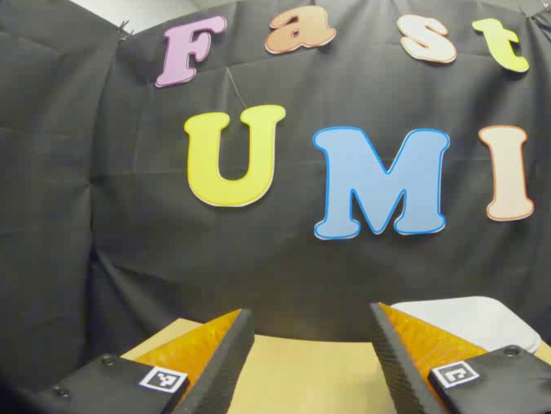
<question>what depth is the spot at pixel [374, 18] at
Measure in millimetres.</question>
<answer>514 millimetres</answer>
<question>Let me know whether the spot at pixel [287, 263] is farther from the camera than 1000 millimetres. Write 1 for yes and 0 for no.</question>
<answer>0</answer>
<question>Compare the depth of the spot at pixel [104, 253] and the spot at pixel [475, 88]. Which is farther?</question>
<answer>the spot at pixel [104, 253]</answer>
